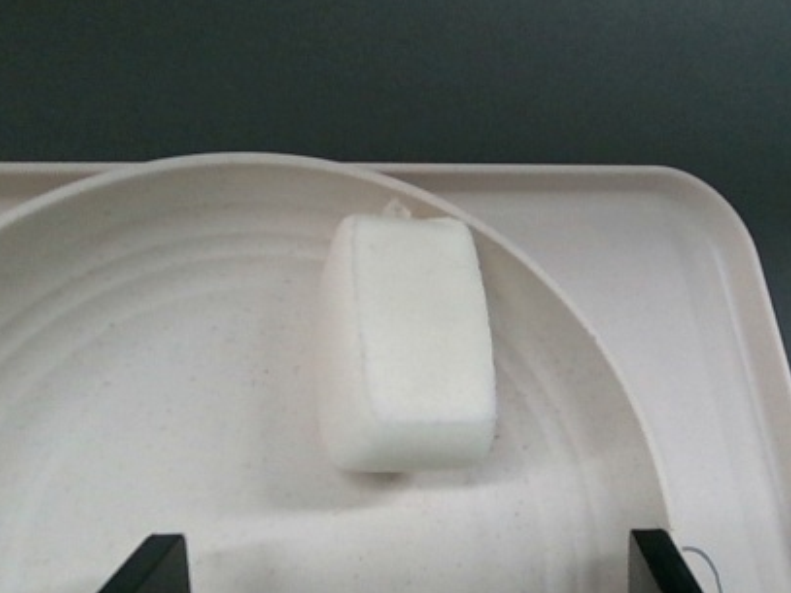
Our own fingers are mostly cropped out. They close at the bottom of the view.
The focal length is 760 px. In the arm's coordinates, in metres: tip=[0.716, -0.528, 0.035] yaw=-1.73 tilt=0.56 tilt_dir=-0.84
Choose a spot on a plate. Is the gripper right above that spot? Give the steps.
Plate: at (84, 383)
Going straight down, the gripper lands at: (372, 578)
Error right in the picture ≈ -0.073 m
Error up in the picture ≈ 0.046 m
Picture right, in the arm's axes = (cos(yaw), sin(yaw)) = (cos(-1.73), sin(-1.73)) = (-0.159, -0.987)
Picture up, in the arm's axes = (-sin(yaw), cos(yaw)) = (0.987, -0.159)
Move = error right × picture right + error up × picture up = -0.073 × (-0.159, -0.987) + 0.046 × (0.987, -0.159) = (0.057, 0.065) m
New position = tip + move = (0.716, -0.528) + (0.057, 0.065) = (0.773, -0.463) m
Length of the move = √(0.057² + 0.065²) = 0.086 m
Lined up (within 0.02 m)? 0.086 ≥ 0.02, so no
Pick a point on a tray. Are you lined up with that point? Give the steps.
Tray: at (653, 259)
Going straight down, the gripper lands at: (372, 578)
Error right in the picture ≈ 0.096 m
Error up in the picture ≈ 0.101 m
Picture right, in the arm's axes = (cos(yaw), sin(yaw)) = (cos(-1.73), sin(-1.73)) = (-0.159, -0.987)
Picture up, in the arm's axes = (-sin(yaw), cos(yaw)) = (0.987, -0.159)
Move = error right × picture right + error up × picture up = 0.096 × (-0.159, -0.987) + 0.101 × (0.987, -0.159) = (0.084, -0.111) m
New position = tip + move = (0.716, -0.528) + (0.084, -0.111) = (0.800, -0.639) m
Length of the move = √(0.084² + (-0.111)²) = 0.139 m
Lined up (within 0.02 m)? 0.139 ≥ 0.02, so no
